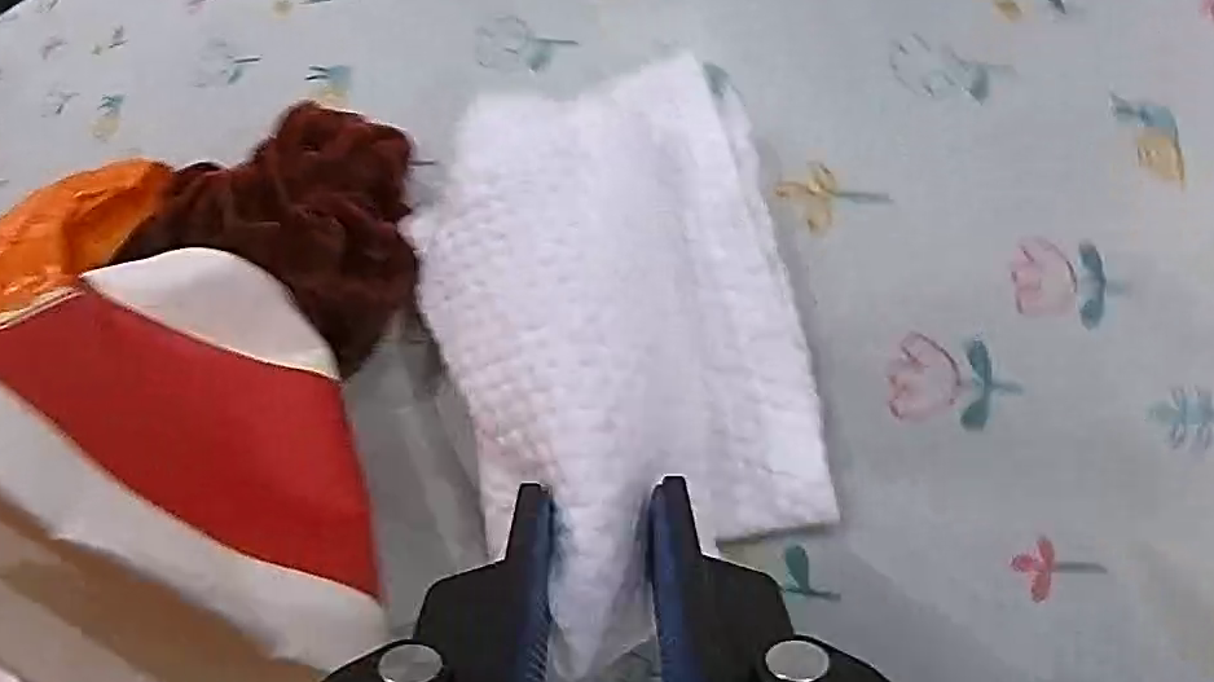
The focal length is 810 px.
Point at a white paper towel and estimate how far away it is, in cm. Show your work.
Position in the image: (612, 272)
Endpoints: (466, 404), (800, 315)
Span in pixels = sqrt((800 - 466)**2 + (404 - 315)**2) = 346 px
Real span ~ 6.0 cm
Distance from the camera = focal length * real span / span in pixels = 810 * 6.0 / 346 = 14.0 cm
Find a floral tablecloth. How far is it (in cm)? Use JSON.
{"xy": [1052, 117], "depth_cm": 14.1}
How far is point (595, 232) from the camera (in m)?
0.134
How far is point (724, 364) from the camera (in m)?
0.137
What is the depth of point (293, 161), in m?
0.157
